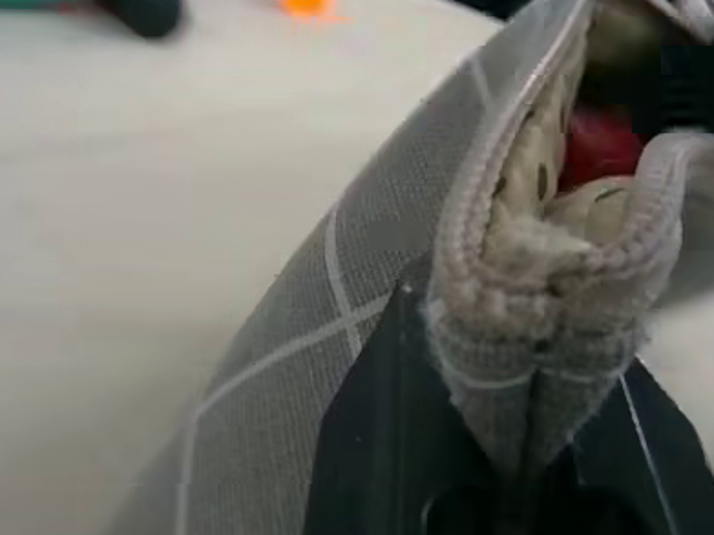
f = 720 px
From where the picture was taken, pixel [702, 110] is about 137 millimeters away.
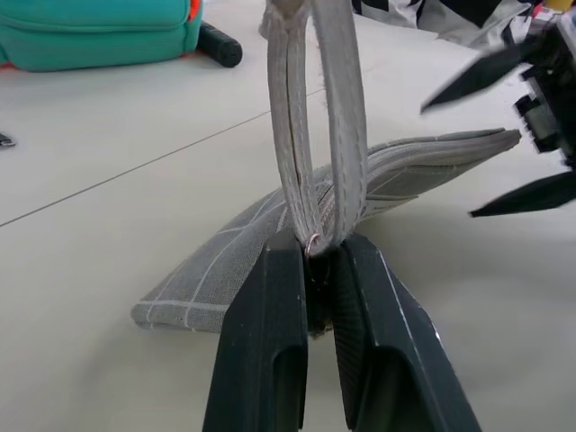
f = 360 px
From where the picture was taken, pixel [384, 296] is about 64 millimeters away.
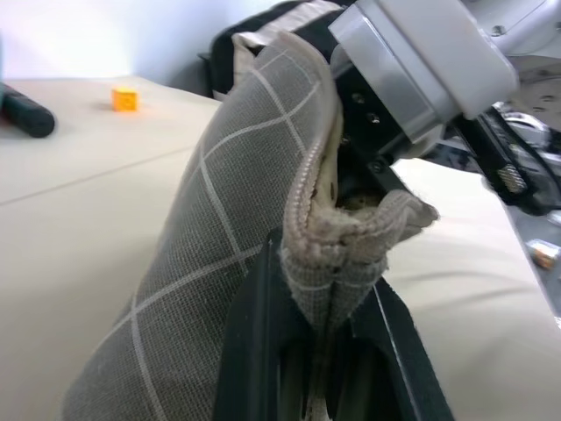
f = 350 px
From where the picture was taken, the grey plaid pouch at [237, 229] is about 100 millimeters away.
